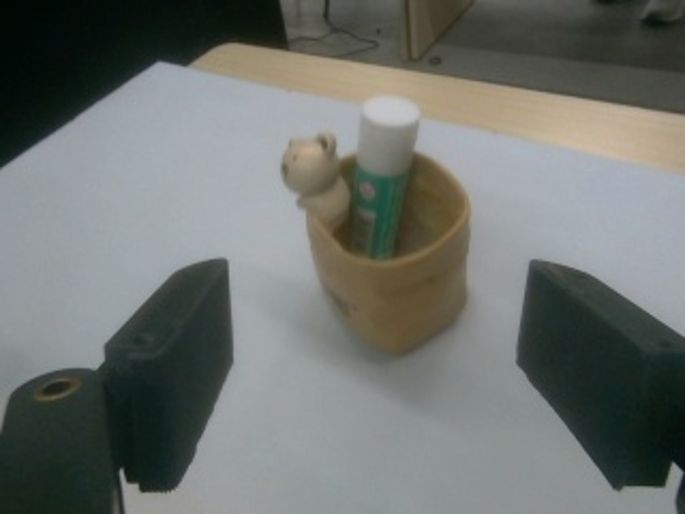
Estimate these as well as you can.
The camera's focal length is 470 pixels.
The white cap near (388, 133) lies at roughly 0.194 m from the camera.
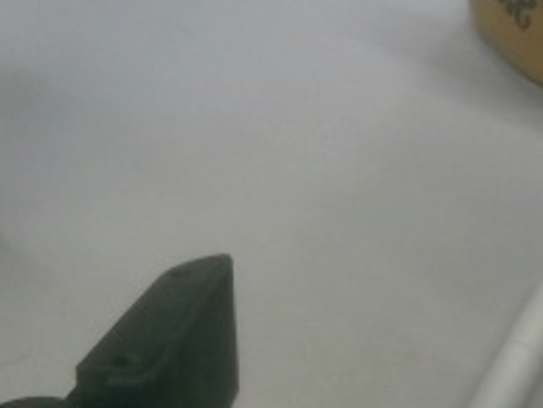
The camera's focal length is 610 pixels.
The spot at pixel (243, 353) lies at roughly 0.187 m from the camera.
